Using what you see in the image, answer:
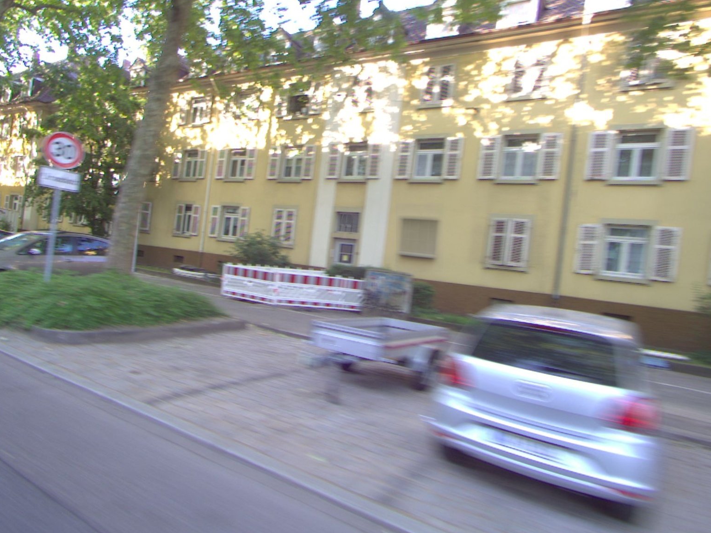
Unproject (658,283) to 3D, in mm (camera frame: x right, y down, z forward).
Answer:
(9133, 490, 14278)

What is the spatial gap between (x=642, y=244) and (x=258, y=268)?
12.5m

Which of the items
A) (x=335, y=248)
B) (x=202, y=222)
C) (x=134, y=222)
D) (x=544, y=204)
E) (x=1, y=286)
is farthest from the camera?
(x=202, y=222)

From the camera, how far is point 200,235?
24.0 metres

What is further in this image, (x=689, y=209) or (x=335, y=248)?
(x=335, y=248)

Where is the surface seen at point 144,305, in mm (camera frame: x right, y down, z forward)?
(-3772, 664, 7951)

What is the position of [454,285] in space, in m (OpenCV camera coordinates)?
(3.67, 0.68, 17.20)

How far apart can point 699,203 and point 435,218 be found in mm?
7964

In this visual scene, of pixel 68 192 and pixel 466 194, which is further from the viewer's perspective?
pixel 466 194

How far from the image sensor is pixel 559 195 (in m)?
15.7

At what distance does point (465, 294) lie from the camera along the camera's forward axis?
16995 mm

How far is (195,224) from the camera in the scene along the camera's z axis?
2407 centimetres

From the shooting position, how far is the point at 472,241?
55.9 ft

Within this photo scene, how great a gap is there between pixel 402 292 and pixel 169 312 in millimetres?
7234

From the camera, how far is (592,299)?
14995 mm

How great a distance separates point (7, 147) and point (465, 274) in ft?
120

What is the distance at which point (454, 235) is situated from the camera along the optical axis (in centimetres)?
1738

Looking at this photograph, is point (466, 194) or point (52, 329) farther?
point (466, 194)

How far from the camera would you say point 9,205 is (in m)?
33.4

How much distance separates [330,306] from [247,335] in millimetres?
5072

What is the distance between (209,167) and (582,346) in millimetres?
23156

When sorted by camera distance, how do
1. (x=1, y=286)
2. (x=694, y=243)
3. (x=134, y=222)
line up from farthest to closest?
(x=694, y=243) → (x=134, y=222) → (x=1, y=286)

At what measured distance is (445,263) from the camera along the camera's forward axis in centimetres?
1748
